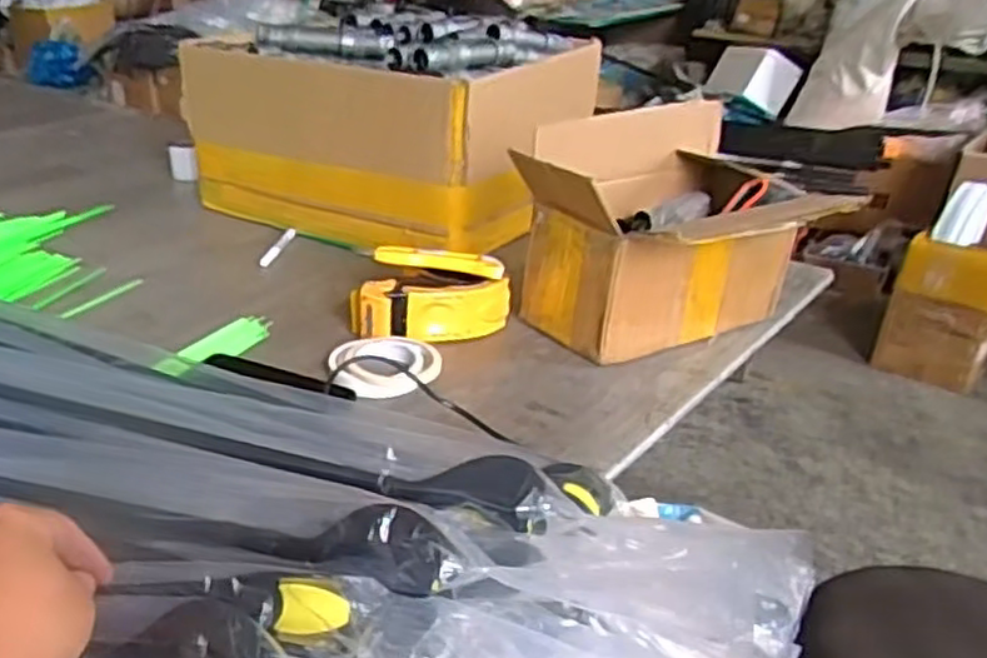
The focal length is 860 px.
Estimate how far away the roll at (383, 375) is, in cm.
85.5
